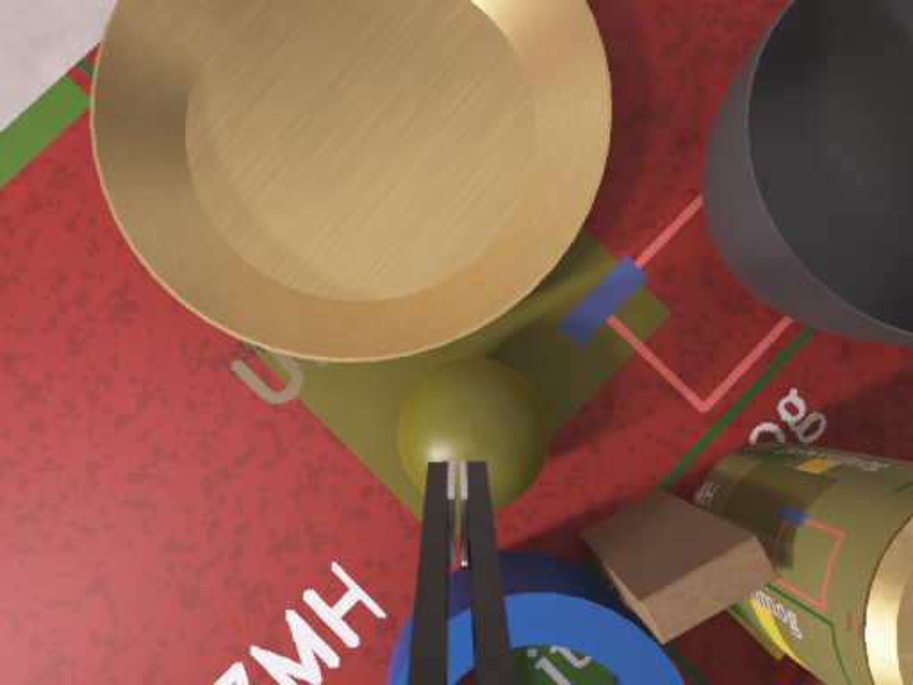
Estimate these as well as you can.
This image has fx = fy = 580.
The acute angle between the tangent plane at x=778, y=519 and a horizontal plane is 90°.
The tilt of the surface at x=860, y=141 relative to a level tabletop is 0°.
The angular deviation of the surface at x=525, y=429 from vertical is 52°.
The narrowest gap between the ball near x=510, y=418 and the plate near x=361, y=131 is 0.3 inches.
